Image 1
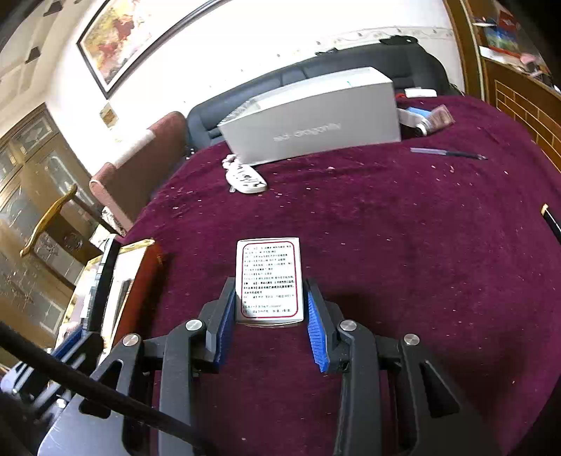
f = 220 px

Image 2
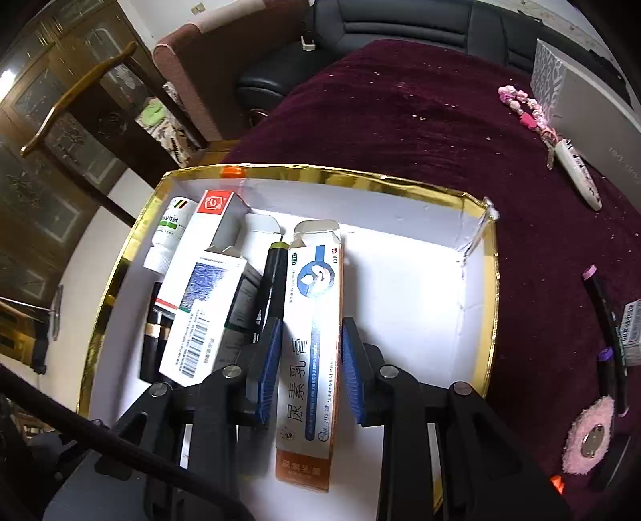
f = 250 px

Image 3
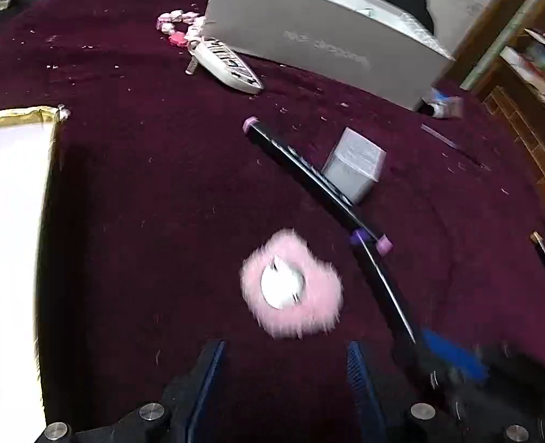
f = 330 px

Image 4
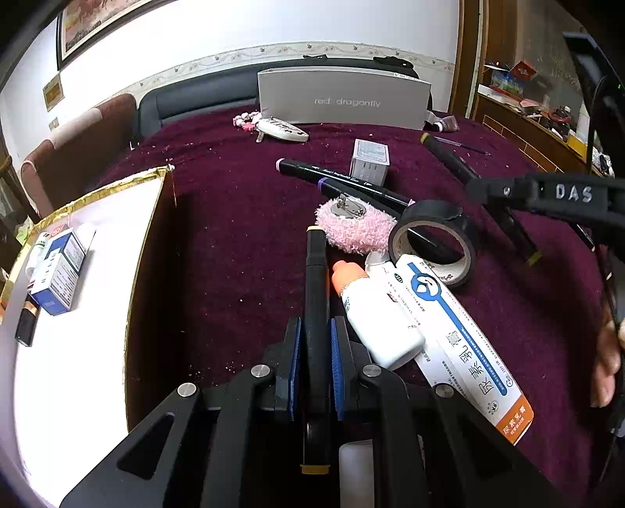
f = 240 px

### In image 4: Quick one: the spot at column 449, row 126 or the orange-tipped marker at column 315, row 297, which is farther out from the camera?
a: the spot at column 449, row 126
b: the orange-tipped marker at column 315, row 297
a

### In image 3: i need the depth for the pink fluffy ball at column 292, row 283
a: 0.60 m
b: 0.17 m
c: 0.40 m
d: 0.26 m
b

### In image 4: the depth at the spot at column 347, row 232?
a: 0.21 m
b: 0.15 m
b

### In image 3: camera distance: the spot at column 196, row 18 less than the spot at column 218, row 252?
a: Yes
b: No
b

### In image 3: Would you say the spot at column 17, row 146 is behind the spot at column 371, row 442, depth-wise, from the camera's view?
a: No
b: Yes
b

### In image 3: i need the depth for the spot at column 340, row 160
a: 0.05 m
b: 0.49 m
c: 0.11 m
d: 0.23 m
d

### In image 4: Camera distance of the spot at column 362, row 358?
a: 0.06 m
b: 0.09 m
b

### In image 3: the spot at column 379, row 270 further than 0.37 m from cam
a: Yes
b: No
b

